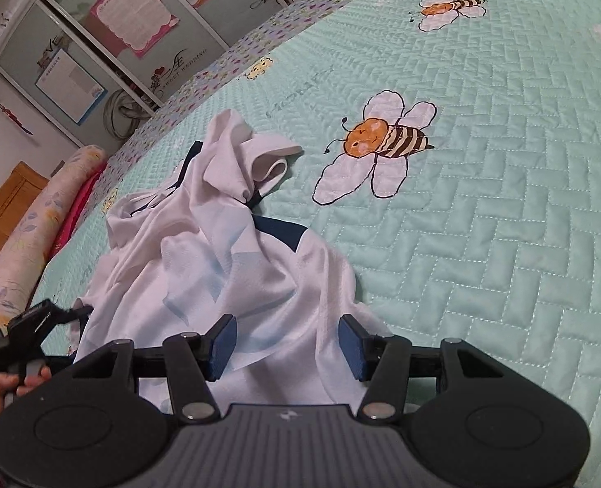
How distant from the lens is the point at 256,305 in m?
0.174

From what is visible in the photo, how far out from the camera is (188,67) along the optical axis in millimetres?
1966

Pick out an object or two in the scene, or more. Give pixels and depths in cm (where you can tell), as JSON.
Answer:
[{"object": "rolled floral quilt", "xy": [20, 242]}, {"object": "bedspread", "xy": [495, 225], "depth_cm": 15.2}, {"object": "wardrobe", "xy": [133, 23], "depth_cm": 158.3}, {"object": "printed bee", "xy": [384, 139], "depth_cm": 24.8}]

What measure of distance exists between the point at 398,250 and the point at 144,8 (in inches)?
98.14

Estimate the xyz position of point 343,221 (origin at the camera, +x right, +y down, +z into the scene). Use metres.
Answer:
(0.031, -0.016, 0.224)

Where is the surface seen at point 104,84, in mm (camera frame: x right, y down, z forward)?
(-1546, -1285, 1832)

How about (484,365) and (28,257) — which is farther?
(28,257)

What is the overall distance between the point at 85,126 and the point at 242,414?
2863 mm

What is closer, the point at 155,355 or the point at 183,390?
the point at 183,390

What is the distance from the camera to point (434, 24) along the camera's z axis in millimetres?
324

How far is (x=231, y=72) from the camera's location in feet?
2.725

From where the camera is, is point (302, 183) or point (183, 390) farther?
point (302, 183)

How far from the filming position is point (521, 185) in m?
0.152

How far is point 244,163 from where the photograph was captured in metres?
0.308

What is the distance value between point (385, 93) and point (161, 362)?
0.313 m

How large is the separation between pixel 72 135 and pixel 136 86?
0.760 m

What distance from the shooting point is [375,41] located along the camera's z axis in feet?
1.274

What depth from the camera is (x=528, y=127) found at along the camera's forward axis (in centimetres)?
16.6
